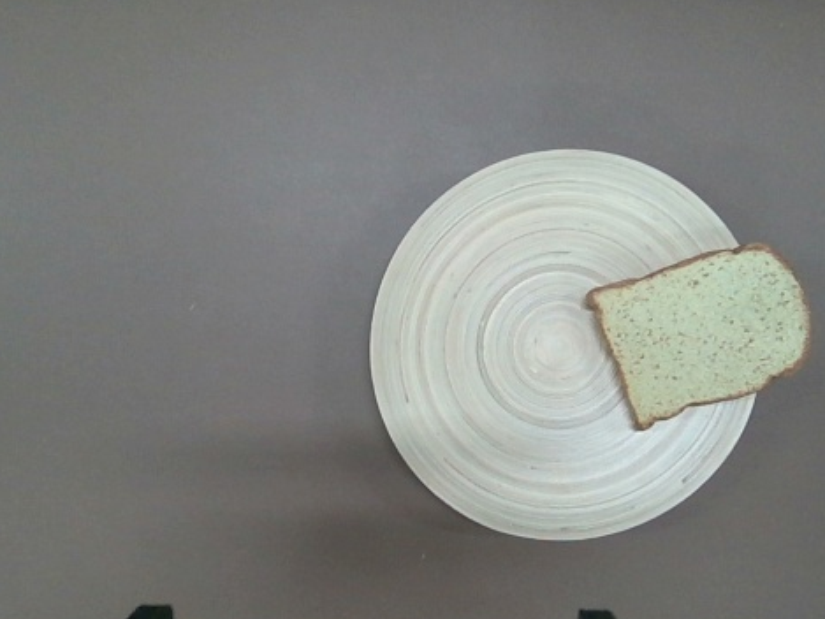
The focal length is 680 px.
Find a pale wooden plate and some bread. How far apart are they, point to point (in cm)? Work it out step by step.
Pale wooden plate: pixel (514, 384), depth ≈ 54.8 cm
Bread: pixel (702, 333), depth ≈ 50.5 cm
Gap in the image plane ≈ 14.0 cm
Depth gap = 54.8 - 50.5 = 4.3 cm
Straight-line distance = √(gap in the image plane² + depth gap²) = √(14.0² + 4.3²) = 14.6 cm
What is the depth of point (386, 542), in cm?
56.9
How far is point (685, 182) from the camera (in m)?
0.54
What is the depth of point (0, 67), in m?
0.52
